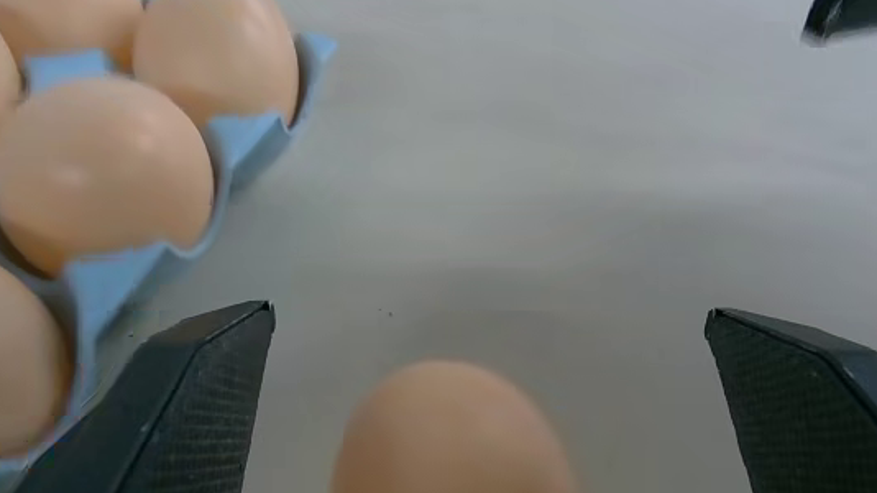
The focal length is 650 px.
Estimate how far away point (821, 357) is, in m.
0.073
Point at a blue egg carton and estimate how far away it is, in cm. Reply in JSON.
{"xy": [92, 291], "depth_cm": 12.3}
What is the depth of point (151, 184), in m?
0.126
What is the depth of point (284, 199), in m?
0.175
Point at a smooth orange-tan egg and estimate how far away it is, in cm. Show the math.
Pixel: (212, 41)
Edges: (135, 48), (292, 45)
Apparent size = sqrt((292 - 135)**2 + (48 - 45)**2) = 157 px
True size ~ 3.8 cm
Distance from the camera = focal length * true size / apparent size = 650 * 3.8 / 157 = 15.7 cm
